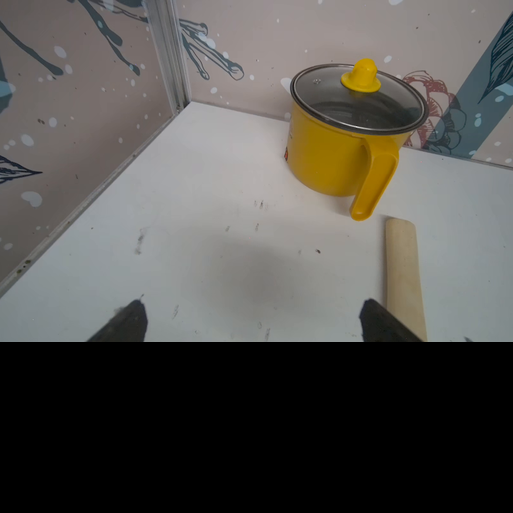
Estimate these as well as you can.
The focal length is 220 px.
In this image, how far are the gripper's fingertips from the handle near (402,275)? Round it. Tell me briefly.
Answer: Around 23 cm, I'd say.
